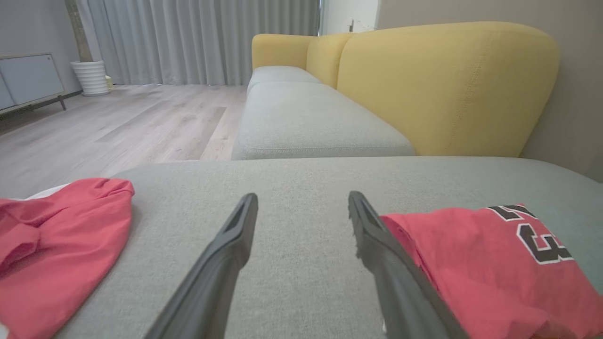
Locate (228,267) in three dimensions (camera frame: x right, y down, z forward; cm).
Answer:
(-2.3, 2.8, 7.2)

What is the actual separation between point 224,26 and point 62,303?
388.8 cm

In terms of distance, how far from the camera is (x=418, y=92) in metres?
0.755

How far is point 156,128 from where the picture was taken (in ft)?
5.656

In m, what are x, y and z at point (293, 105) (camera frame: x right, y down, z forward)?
(-0.032, -0.289, 0.898)

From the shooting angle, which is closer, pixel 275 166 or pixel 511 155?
pixel 275 166

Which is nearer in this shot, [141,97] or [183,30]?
[141,97]

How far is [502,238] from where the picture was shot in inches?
8.92

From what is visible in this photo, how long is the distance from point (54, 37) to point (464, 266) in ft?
12.498

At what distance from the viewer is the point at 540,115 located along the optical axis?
2.126ft

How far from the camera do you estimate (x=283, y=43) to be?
8.539ft

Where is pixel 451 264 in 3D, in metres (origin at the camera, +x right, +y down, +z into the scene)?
(0.131, 0.074, 0.197)

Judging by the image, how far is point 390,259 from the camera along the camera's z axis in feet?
0.233

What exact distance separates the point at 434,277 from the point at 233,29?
3938 millimetres

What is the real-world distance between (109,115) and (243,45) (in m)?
2.155

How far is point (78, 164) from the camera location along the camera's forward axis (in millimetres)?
1198

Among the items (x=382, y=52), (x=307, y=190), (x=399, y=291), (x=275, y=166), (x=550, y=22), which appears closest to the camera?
(x=399, y=291)

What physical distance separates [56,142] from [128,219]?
1846 millimetres

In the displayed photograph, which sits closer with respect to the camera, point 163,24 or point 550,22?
point 550,22

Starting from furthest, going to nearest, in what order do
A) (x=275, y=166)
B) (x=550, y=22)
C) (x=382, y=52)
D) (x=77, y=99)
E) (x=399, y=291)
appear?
(x=77, y=99), (x=382, y=52), (x=550, y=22), (x=275, y=166), (x=399, y=291)

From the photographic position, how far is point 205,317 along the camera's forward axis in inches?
2.19

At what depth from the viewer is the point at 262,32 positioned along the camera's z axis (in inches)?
130.34

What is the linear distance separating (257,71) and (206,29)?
65.54 inches
